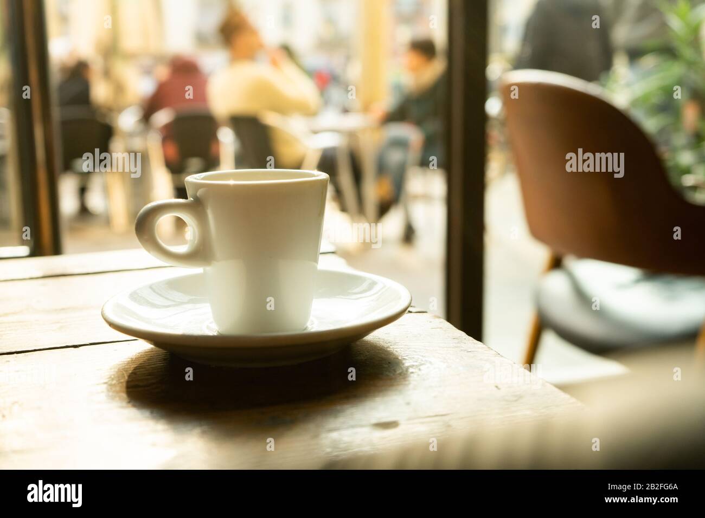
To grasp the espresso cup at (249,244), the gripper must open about 2.6 in.
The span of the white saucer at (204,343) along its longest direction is 4.8 in.
